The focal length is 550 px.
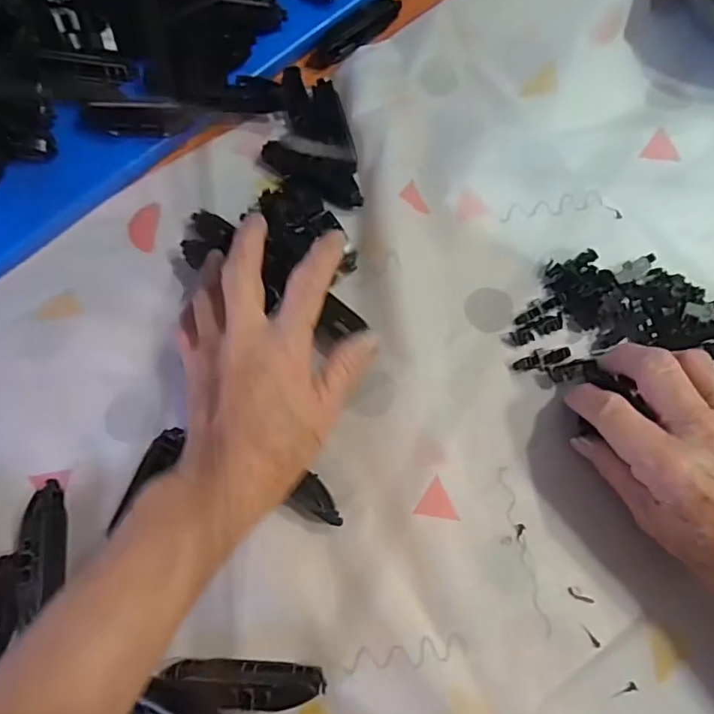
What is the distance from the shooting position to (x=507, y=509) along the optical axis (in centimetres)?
32.6

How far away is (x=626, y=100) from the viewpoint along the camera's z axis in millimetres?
404

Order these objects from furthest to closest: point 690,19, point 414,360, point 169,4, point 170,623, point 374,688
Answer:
point 690,19
point 169,4
point 414,360
point 374,688
point 170,623

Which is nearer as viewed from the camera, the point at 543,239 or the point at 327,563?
the point at 327,563

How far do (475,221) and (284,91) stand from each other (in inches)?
6.42

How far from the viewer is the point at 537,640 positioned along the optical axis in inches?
11.83

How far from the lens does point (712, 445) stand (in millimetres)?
269

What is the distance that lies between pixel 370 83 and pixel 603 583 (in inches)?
14.11

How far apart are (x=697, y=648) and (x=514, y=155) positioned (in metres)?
0.321

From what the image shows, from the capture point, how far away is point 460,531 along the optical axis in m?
0.318

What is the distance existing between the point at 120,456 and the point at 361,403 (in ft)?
0.496

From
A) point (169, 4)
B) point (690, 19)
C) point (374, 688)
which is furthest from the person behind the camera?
point (690, 19)

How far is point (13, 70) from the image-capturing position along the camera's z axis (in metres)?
0.361

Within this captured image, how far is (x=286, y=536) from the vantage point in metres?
0.321

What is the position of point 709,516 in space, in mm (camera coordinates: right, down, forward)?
(168, 76, 267)

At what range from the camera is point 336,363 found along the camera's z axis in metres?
0.303

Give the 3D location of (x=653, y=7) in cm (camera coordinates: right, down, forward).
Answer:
(22.9, -26.9, 42.6)

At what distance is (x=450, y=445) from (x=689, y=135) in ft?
0.923

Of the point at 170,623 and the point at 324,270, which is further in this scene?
the point at 324,270

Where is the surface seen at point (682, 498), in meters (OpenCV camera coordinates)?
(0.158, 0.069, 0.271)

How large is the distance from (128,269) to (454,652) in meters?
0.313

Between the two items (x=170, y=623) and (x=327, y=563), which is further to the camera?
(x=327, y=563)

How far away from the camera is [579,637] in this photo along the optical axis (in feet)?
0.992
